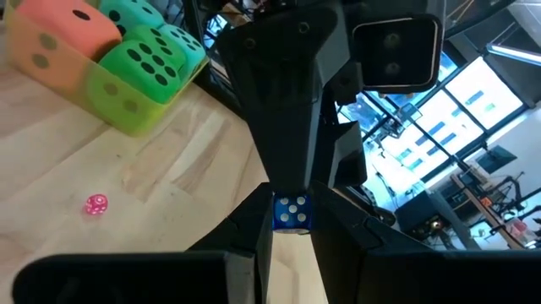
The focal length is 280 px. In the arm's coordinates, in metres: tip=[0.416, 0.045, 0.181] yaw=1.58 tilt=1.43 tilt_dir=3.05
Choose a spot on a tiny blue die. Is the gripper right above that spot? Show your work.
Tiny blue die: at (292, 214)
Going straight down, the gripper lands: below the image
Gap right in the image ≈ -0.003 m
Gap up in the image ≈ -0.012 m (measured in the arm's xy plane; from this camera angle, the point appears above the landing spot)
Image right, in the arm's axes = (cos(yaw), sin(yaw)) = (cos(1.58), sin(1.58)) = (-0.009, 1.000)
Image up, in the arm's axes = (-sin(yaw), cos(yaw)) = (-1.000, -0.009)
Move = gap right × image right + gap up × image up = -0.003 × (-0.009, 1.000) + (-0.012) × (-1.000, -0.009) = (0.012, -0.003) m
Goal = tip + move = (0.416, 0.045) + (0.012, -0.003) = (0.428, 0.042) m
Distance to move = √(0.012² + (-0.003)²) = 0.012 m
Lined up (within 0.02 m)? 0.012 < 0.02, so yes
